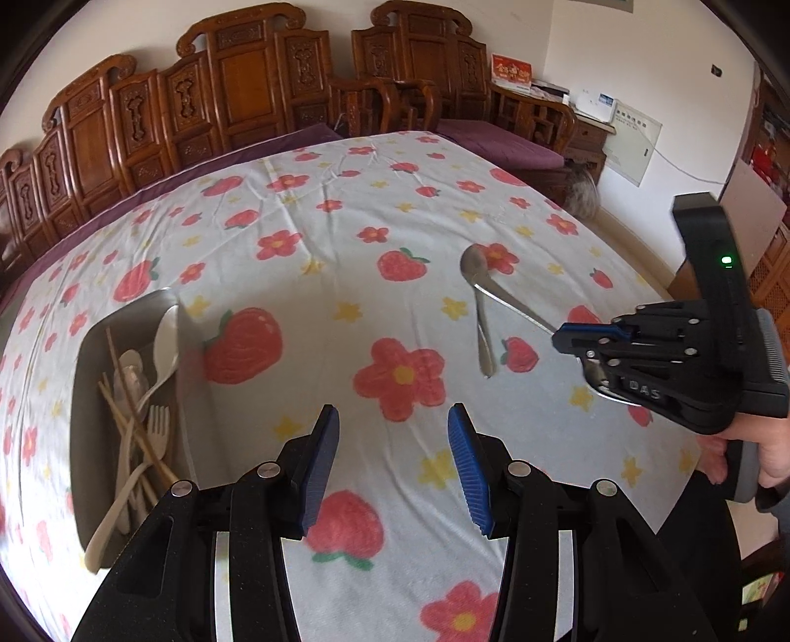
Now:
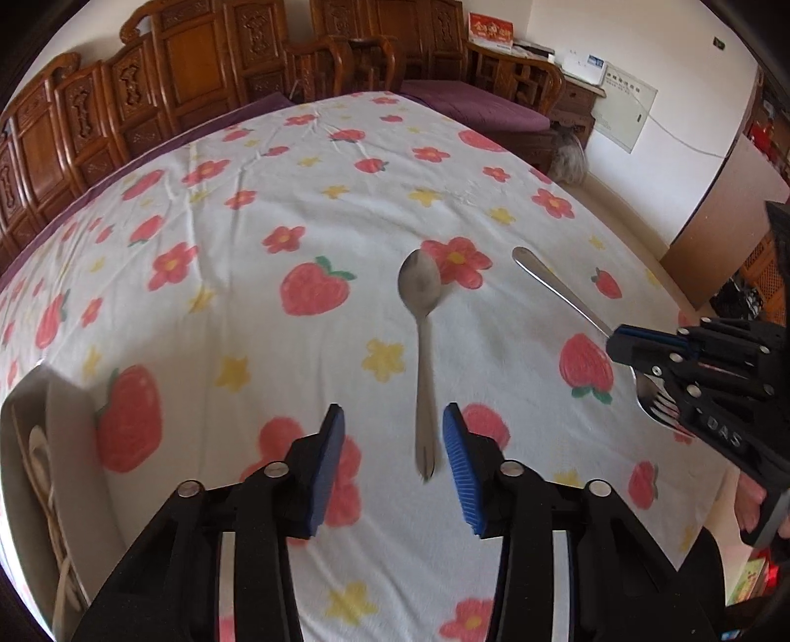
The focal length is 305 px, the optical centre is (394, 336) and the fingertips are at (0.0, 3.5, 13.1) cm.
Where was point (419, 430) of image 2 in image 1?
[481, 350]
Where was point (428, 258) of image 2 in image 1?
[478, 253]
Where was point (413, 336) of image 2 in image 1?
[472, 297]
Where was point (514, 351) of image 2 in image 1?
[538, 311]
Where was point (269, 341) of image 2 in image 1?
[374, 294]
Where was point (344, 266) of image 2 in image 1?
[421, 254]
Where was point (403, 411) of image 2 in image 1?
[469, 338]
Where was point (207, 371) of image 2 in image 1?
[325, 310]
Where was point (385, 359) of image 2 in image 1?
[455, 308]
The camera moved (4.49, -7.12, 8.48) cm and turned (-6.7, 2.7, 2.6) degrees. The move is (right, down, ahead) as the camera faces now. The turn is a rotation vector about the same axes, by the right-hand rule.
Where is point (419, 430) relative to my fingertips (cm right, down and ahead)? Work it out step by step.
In image 1: (481, 350)
Lens distortion: small
Corrected for the turn = (481, 350) rotated by (6.7, -2.7, -2.6) degrees = (466, 311)
Shift in y = 311 - 430 = -119 px
Pixels from centre = 311 - 336 = -25 px
Depth = (focal length × move down - pixels from centre × move ahead) / shift = (305 × (-7.12) - (-25) × 8.48) / (-119) = (-2171.6 - (-212)) / (-119) = -1959.6 / (-119) = 16.5 cm
Right of the camera ≈ 1.4 cm
Down from the camera ≈ 5.3 cm
Offset = (right, down, depth) - fingertips = (1.4, 5.3, 16.5) - (0.0, 3.5, 13.1) = (1.4, 1.8, 3.4) cm
Between the fingers? no
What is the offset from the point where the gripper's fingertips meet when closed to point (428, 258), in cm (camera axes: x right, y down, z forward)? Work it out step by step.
In image 1: (478, 253)
Lens distortion: too large to triangulate
Estimated depth ≈ 20.5 cm
Right of the camera ≈ 2.3 cm
Down from the camera ≈ -5.4 cm
Offset = (right, down, depth) - fingertips = (2.3, -5.4, 20.5) - (0.0, 3.5, 13.1) = (2.3, -8.9, 7.4) cm
Between the fingers? no
